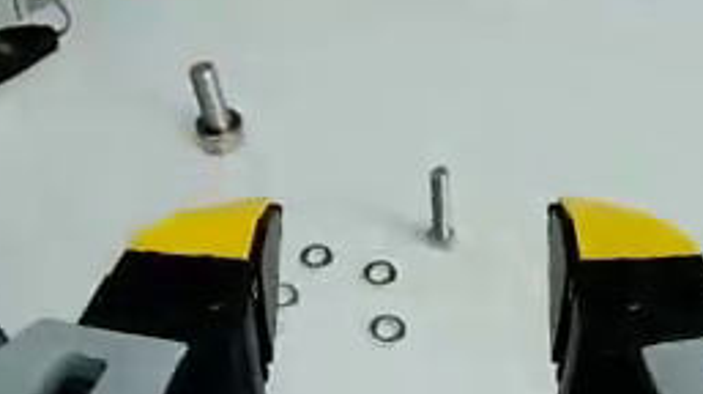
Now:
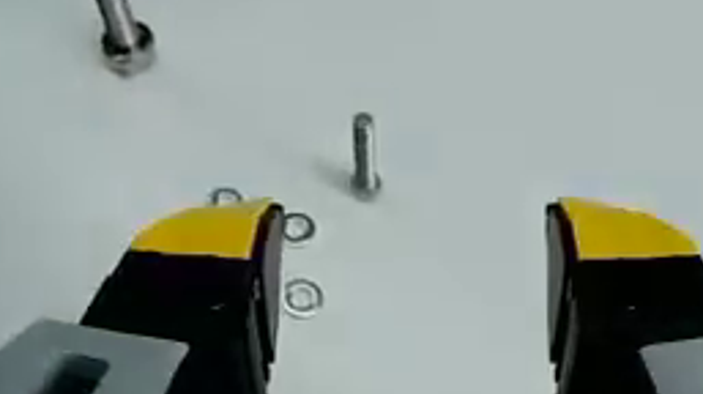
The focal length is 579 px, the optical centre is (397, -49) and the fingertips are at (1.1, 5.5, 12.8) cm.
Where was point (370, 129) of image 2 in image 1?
[445, 181]
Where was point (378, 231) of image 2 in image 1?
[454, 275]
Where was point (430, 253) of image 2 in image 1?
[500, 288]
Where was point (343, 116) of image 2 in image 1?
[421, 171]
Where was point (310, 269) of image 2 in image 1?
[394, 306]
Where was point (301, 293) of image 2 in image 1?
[386, 326]
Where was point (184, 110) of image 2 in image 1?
[273, 181]
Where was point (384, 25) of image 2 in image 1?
[450, 100]
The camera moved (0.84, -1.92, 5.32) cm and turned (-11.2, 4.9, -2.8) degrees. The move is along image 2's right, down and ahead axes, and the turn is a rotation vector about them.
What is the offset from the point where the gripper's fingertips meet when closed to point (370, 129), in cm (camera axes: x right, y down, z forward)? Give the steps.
In image 1: (445, 181)
Lens distortion: too large to triangulate
Depth by eye ≈ 25.6 cm
Right of the camera ≈ -1.3 cm
Down from the camera ≈ 8.2 cm
Offset = (right, down, depth) - fingertips = (-1.3, 8.2, 25.6) - (1.1, 5.5, 12.8) = (-2.4, 2.7, 12.8) cm
Between the fingers? no
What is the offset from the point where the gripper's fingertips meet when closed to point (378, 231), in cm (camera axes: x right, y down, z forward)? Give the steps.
In image 1: (454, 275)
Lens distortion: too large to triangulate
Depth by eye ≈ 26.8 cm
Right of the camera ≈ -1.0 cm
Down from the camera ≈ 14.2 cm
Offset = (right, down, depth) - fingertips = (-1.0, 14.2, 26.8) - (1.1, 5.5, 12.8) = (-2.1, 8.7, 14.0) cm
Between the fingers? no
